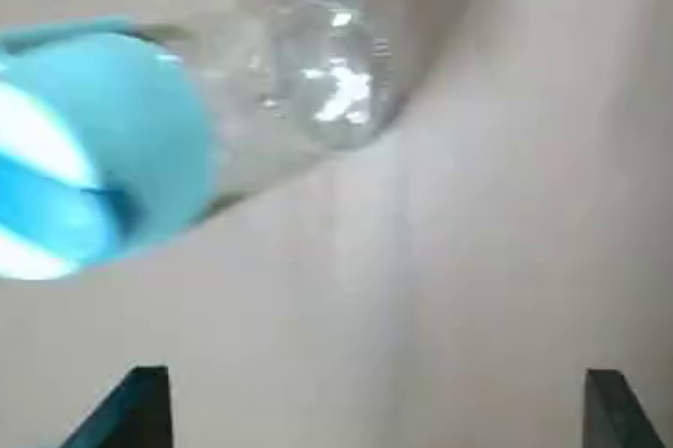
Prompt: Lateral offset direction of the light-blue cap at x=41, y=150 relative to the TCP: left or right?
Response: That's left.

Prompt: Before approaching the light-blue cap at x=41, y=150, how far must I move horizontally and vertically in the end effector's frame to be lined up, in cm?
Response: The gripper should go 8.6 cm to the left and 4.8 cm up.

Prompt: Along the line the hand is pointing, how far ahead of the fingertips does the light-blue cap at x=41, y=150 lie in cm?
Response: About 2.3 cm.

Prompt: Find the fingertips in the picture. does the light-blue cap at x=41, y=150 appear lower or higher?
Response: In the picture, the light-blue cap at x=41, y=150 appears higher than the fingertips.

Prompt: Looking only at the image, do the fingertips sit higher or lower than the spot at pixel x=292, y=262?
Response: The fingertips are lower in the image.

